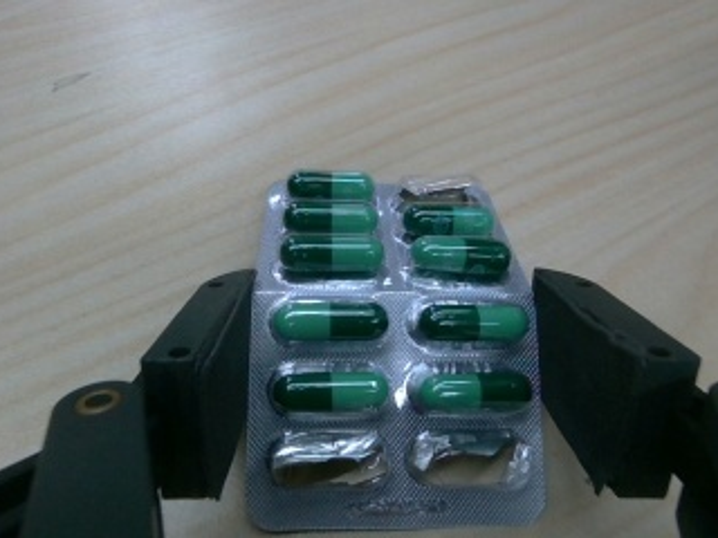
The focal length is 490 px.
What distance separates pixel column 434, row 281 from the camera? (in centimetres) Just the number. 9.4
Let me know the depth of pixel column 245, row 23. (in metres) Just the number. 0.161
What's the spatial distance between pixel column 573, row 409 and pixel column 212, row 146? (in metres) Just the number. 0.111
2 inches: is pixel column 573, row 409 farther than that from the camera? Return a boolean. True
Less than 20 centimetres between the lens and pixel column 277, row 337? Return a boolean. True
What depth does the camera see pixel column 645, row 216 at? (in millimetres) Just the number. 130
